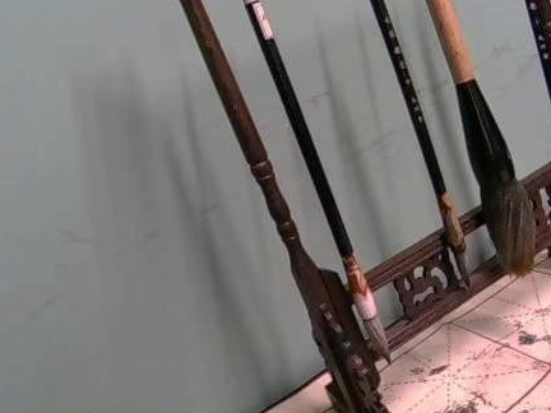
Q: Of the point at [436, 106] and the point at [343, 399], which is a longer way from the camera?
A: point at [436, 106]
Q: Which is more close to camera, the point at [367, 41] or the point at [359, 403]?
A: point at [359, 403]
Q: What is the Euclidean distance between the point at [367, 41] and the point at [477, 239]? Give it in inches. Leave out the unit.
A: 9.4
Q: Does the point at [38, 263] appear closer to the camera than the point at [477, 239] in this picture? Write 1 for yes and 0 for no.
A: 1
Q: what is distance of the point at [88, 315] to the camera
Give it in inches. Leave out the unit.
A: 18.5
